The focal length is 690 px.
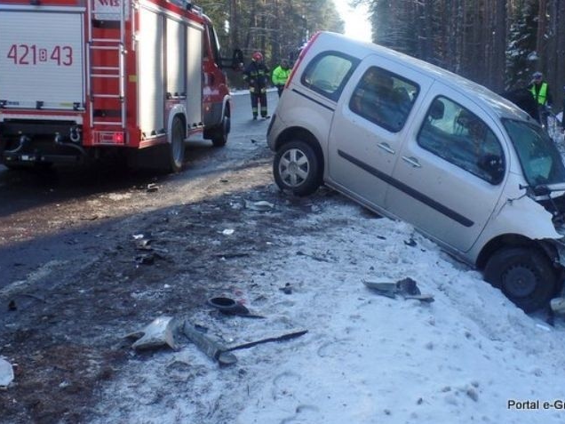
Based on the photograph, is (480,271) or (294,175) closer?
(480,271)

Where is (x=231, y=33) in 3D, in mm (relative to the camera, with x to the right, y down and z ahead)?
(-4693, -16396, 63119)

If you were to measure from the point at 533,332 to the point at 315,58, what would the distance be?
4.29m

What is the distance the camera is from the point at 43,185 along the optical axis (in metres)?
10.2

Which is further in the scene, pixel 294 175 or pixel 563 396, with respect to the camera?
pixel 294 175

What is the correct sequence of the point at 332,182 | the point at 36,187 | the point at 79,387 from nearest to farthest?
the point at 79,387 → the point at 332,182 → the point at 36,187

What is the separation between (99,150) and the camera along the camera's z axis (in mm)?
9767

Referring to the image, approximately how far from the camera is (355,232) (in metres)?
7.41

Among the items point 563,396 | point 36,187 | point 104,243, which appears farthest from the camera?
point 36,187

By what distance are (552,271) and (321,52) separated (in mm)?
3838

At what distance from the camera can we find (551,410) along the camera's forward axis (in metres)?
4.24

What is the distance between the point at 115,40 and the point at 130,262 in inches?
164

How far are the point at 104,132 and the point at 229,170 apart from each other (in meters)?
3.05

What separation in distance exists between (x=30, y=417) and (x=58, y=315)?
1452mm

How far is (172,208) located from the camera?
868 centimetres

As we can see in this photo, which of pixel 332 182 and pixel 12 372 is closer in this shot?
pixel 12 372

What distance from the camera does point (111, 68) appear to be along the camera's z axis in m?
9.22

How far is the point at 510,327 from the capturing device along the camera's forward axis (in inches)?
229

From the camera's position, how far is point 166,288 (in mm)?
5414

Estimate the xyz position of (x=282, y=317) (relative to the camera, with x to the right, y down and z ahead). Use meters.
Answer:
(0.00, 0.73, 4.78)

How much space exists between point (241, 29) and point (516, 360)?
211 ft

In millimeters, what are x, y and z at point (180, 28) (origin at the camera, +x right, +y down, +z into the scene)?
(-1751, -3149, 11822)

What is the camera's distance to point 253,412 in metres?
3.53
